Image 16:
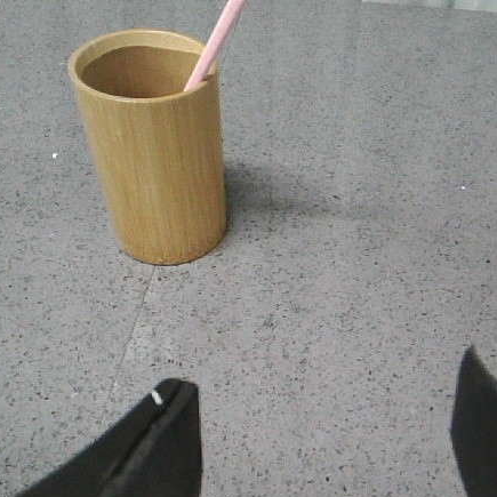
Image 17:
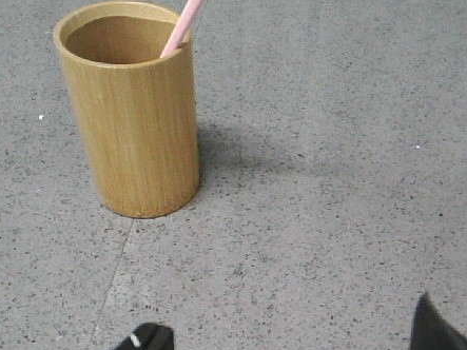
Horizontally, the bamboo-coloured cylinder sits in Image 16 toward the left.
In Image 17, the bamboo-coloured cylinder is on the left.
